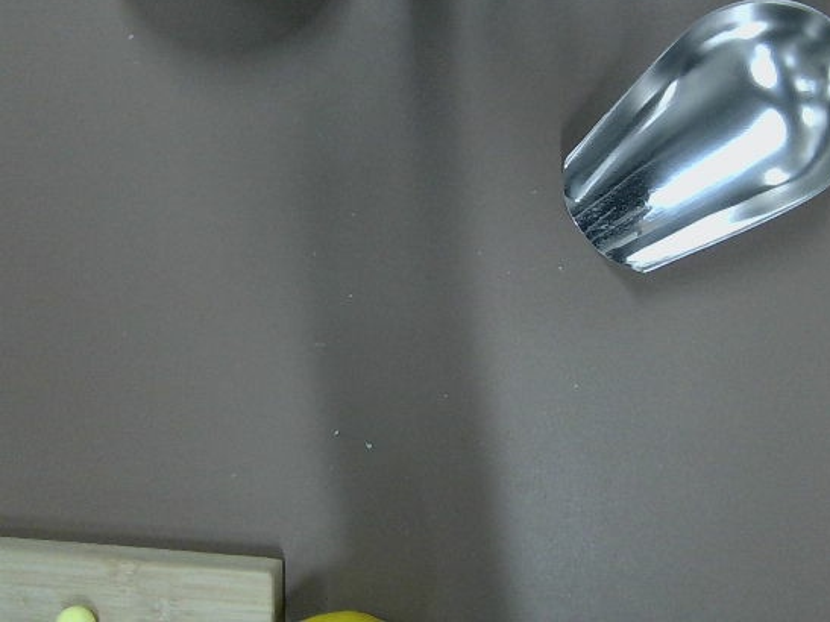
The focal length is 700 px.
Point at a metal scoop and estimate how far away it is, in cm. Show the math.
Position in the image: (713, 138)
Opposite edges: (735, 3), (827, 187)
Span in the image = √((827 − 735)² + (187 − 3)²) = 206 px
Physical span ≈ 9.5 cm
Depth = focal length × physical span ÷ span in the image = 700 × 9.5 ÷ 206 = 32.3 cm
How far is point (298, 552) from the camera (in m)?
0.392
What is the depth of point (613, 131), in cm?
35.3
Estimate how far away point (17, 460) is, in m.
0.406
